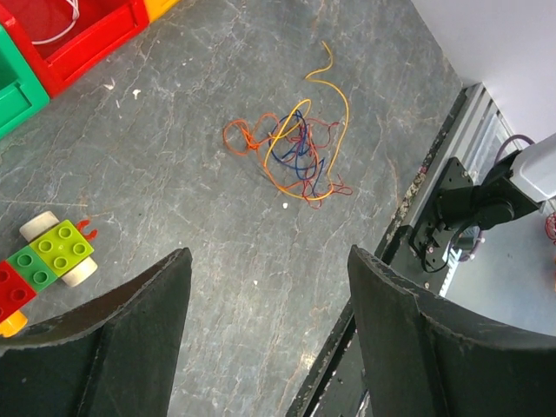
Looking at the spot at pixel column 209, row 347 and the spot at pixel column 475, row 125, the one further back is the spot at pixel column 475, row 125.
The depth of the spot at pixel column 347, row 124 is 52.4cm.
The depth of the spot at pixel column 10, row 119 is 28.1cm.
